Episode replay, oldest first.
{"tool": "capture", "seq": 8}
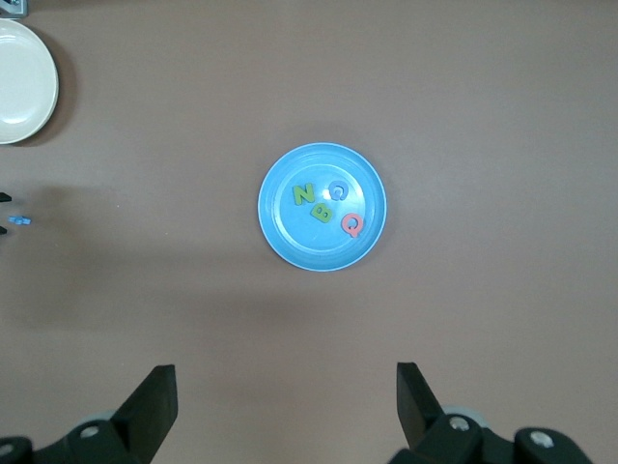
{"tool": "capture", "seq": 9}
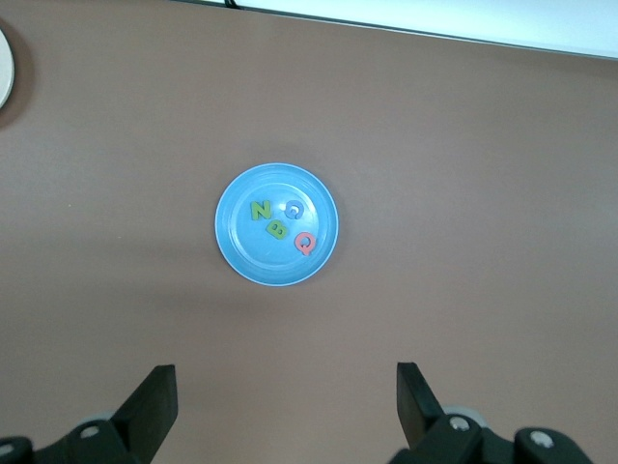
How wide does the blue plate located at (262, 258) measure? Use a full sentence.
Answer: From the image, the width of the blue plate located at (262, 258) is estimated at 20.0 cm.
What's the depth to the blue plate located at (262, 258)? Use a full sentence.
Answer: The range from the camera to the blue plate located at (262, 258) is 62.1 cm.
